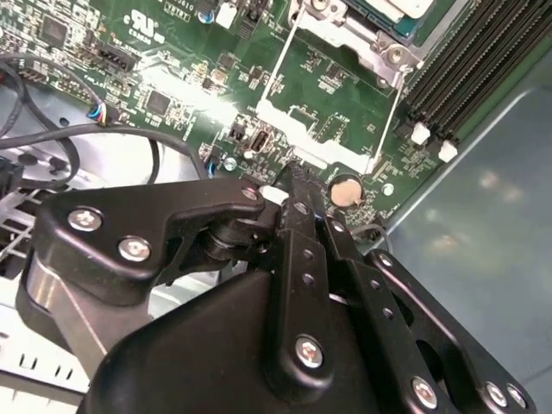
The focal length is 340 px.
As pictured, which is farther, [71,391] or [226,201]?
[71,391]

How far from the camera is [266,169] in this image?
0.21 m

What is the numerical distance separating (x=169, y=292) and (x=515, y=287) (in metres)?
0.15

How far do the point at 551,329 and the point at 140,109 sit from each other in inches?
8.36

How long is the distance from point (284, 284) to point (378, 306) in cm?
2.6

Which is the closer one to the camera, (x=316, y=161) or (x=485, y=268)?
(x=485, y=268)

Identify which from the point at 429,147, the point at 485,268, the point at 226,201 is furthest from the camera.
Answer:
the point at 429,147

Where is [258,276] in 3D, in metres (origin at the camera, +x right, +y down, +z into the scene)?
(-0.004, 0.017, 0.084)

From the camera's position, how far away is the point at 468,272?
16.1cm

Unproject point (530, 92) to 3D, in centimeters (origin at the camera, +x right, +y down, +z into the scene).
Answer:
(13.2, -5.8, 17.5)

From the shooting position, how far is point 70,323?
0.07 metres

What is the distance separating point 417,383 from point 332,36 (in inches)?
5.83

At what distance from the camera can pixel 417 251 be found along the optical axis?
199 mm

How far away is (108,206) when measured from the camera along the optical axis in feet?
0.25

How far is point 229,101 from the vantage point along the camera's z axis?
0.621 ft

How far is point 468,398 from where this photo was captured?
8.0 cm

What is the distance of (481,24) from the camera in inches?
6.55
